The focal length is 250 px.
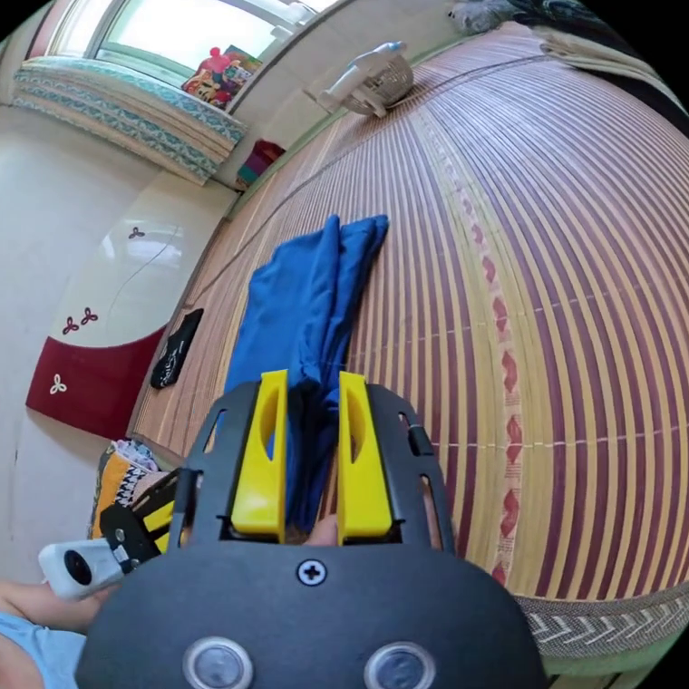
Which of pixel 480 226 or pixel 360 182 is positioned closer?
pixel 480 226

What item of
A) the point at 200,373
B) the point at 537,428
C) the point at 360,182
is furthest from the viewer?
the point at 200,373

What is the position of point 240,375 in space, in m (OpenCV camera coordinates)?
(-0.164, 0.047, 0.380)

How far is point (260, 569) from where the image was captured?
3.7cm

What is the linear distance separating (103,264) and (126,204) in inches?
22.57

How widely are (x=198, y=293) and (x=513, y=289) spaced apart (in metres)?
1.559

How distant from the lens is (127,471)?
2.100 ft

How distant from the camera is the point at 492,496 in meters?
0.135

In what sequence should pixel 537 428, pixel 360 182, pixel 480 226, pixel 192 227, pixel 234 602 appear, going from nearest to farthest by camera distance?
pixel 234 602 < pixel 537 428 < pixel 480 226 < pixel 360 182 < pixel 192 227

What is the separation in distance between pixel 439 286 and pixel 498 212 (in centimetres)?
10.5

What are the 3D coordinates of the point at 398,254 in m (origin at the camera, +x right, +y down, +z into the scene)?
(0.068, -0.113, 0.310)

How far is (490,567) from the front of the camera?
0.109m

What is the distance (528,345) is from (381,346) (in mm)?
143

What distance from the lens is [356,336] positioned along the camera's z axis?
304 millimetres

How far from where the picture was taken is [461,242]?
24.4cm

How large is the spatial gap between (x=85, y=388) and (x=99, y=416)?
0.594ft

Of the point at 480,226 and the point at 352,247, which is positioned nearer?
the point at 480,226

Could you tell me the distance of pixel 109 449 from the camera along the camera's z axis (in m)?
0.814

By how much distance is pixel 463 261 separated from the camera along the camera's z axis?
9.23 inches

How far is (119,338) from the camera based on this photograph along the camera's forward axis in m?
1.128

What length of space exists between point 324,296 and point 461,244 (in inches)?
6.70

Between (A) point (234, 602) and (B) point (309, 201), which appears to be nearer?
(A) point (234, 602)

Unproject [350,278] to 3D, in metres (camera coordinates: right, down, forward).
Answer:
(0.008, -0.083, 0.321)
